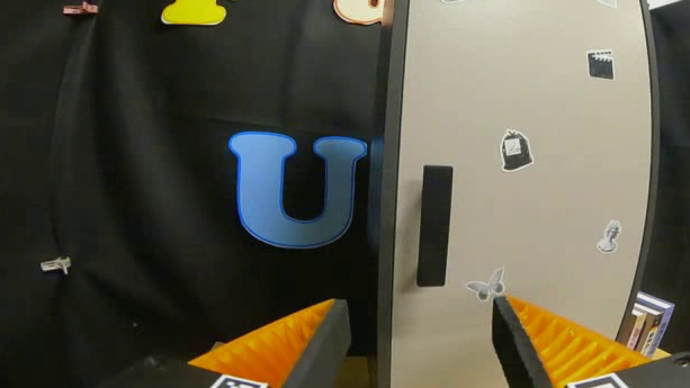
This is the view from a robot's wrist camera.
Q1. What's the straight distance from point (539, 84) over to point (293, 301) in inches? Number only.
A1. 29.7

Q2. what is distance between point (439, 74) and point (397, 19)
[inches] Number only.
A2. 3.3

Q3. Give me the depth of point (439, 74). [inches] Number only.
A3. 14.0

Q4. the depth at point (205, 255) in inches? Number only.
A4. 32.1

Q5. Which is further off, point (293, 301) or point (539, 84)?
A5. point (293, 301)

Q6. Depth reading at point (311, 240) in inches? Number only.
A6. 32.9

